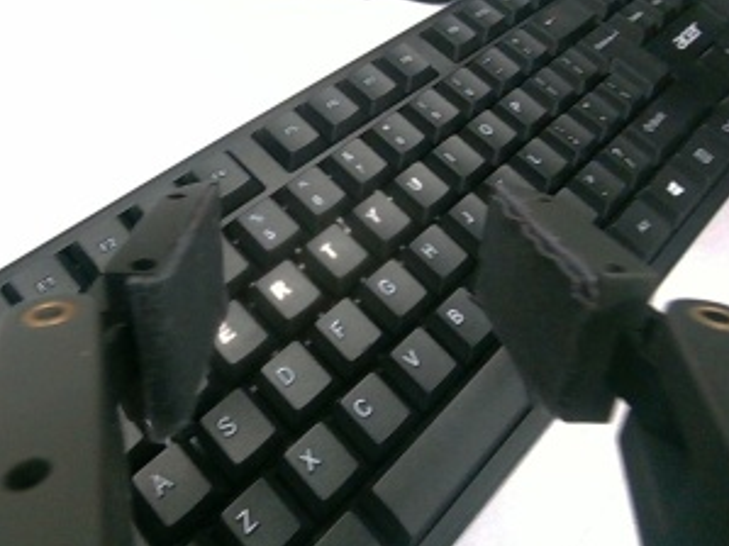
Can you tell how far the spot at (510, 171) is from the camera (mm)?
Answer:
178 mm from the camera.
What's the camera depth reading for the spot at (254, 259) (mm)?
Answer:
Depth: 147 mm.
Tell me if the keyboard at (481, 137) is farther away than the spot at (579, 69).
Answer:
No.
What's the z-distance of the spot at (710, 418) from the camera (mm)?
Answer:
I'd estimate 61 mm.
Give an estimate of the distance between the spot at (254, 259) and the keyboard at (481, 137). In mm, please.
Answer:
roughly 89 mm
Not the pixel distance, the real one: how far is the spot at (3, 276) from the spot at (710, 418) (mm)?
Answer:
Somewhere around 149 mm.
For the spot at (610, 500) and the spot at (3, 276), whose distance to the camera is larger?
Answer:
The more distant is the spot at (610, 500).
